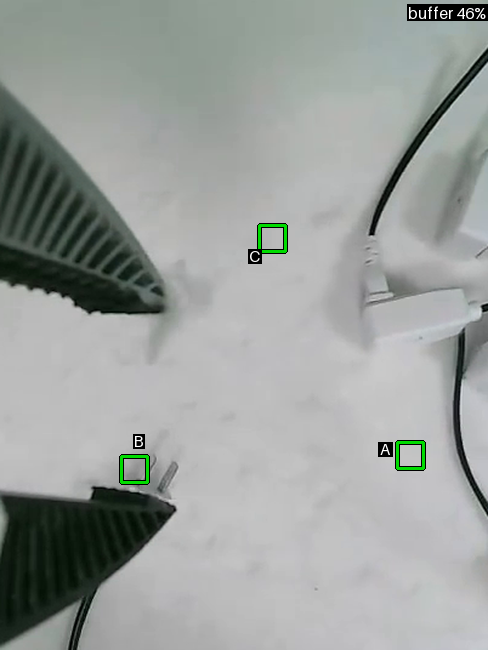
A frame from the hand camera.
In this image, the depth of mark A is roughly 26 centimetres.
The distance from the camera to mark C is 28 centimetres.
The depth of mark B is 27 centimetres.
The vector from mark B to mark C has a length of 13 centimetres.
